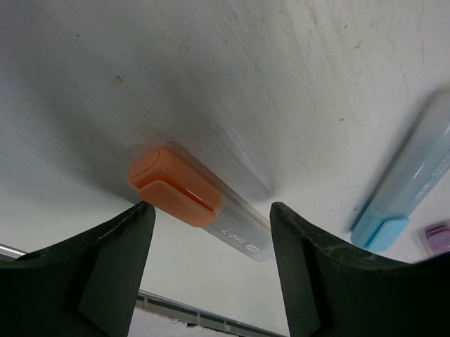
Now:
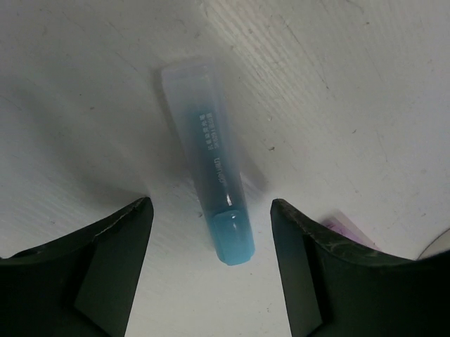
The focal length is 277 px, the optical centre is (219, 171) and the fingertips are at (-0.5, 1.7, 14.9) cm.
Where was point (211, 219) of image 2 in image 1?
[379, 221]
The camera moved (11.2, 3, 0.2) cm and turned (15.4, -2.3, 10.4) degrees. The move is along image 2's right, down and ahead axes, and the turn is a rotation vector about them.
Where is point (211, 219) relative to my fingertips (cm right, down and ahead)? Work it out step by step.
Match in image 1: (379, 221)
Lens distortion: small
Without the rotation = (379, 221) rotated by (-15.4, 2.3, -10.4) degrees = (422, 270)
Disparity in x = 422 - 211 = 211 px
Pixels from centre = 422 - 219 = 203 px
Depth = (focal length · move right - pixels from centre · move ahead) / disparity = (277 · 11.2 - 203 · 0.2) / 211 = (3102.4 - 40.6) / 211 = 3061.8 / 211 = 14.5 cm
Right of the camera = (x - centre x) · depth / focal length = (211 - 219) · 14.5 / 277 = -0.4 cm
Down from the camera = (y - centre y) · depth / focal length = (219 - 171) · 14.5 / 277 = 2.5 cm
Offset = (right, down, depth) - fingertips = (-0.4, 2.5, 14.5) - (-0.5, 1.7, 14.9) = (0.1, 0.8, -0.4) cm
Between the fingers? yes
